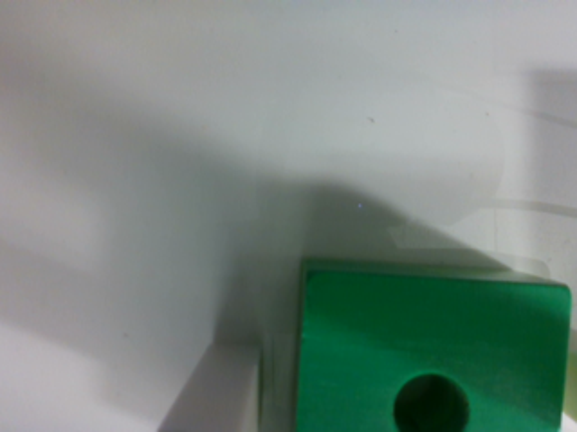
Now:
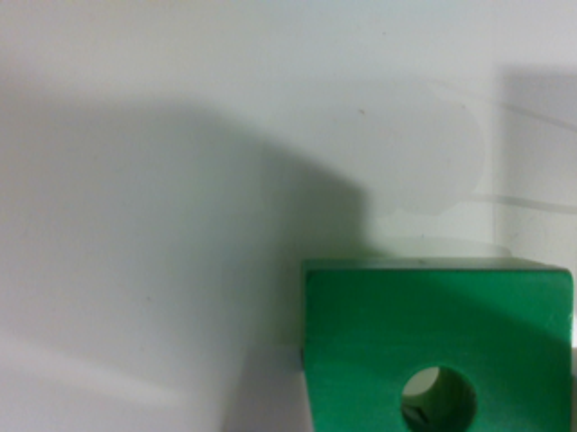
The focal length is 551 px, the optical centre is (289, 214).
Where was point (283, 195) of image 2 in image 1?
[284, 202]
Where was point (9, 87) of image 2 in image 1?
out of view
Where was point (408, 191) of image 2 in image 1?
[422, 197]
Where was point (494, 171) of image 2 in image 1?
[518, 175]
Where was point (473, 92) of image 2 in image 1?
[494, 87]
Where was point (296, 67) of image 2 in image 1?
[297, 60]
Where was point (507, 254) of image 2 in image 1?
[533, 267]
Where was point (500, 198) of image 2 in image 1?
[526, 204]
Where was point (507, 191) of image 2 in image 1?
[533, 197]
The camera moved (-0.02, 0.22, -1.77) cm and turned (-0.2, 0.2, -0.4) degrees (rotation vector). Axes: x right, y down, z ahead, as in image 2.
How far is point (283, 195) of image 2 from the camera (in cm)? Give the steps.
Same point in image 1: (284, 202)
Lens distortion: small
Without the rotation = (284, 202) rotated by (0.2, -0.2, 0.4) degrees = (282, 200)
Disparity in y = 200 − 195 = 5 px, too small to triangulate
Estimated depth ≈ 17.6 cm
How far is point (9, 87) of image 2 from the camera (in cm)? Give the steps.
Same point in image 1: out of view, so can't triangulate
Estimated depth ≈ 17.3 cm
